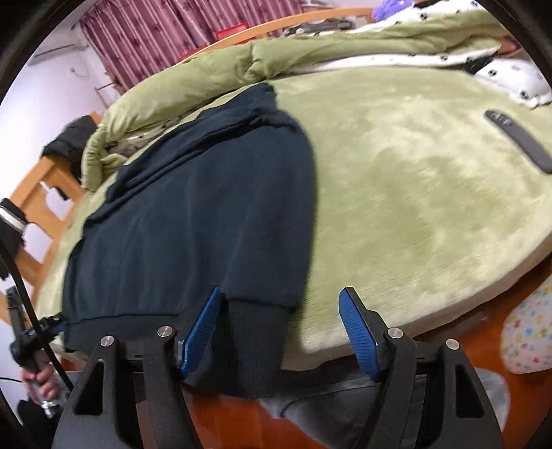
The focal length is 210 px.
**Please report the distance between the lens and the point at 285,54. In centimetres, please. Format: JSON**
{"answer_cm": 47.4}

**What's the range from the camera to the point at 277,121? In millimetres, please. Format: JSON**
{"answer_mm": 269}

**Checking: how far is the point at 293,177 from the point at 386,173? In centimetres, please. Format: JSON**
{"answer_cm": 8.4}

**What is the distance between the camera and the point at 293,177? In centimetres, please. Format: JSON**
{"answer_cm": 18.7}

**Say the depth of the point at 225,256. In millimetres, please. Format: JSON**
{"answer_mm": 165}

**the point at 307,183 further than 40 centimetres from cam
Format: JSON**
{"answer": false}

